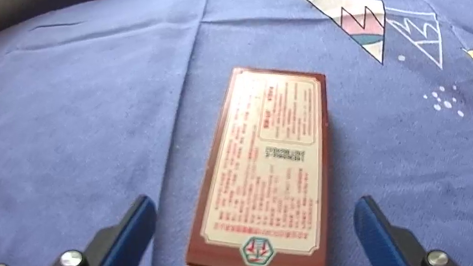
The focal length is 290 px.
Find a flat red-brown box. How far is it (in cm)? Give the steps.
Position in the image: (267, 176)
Edges: (206, 170), (327, 179)
Apparent span = sqrt((327 - 206)^2 + (179 - 170)^2) = 121 px
Physical span ≈ 5.7 cm
Depth = focal length * physical span / apparent span = 290 * 5.7 / 121 = 13.7 cm
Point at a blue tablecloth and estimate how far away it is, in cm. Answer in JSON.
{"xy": [63, 123], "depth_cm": 18.5}
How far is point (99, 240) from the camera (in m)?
0.079
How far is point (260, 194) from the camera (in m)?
0.125
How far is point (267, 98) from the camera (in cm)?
16.0
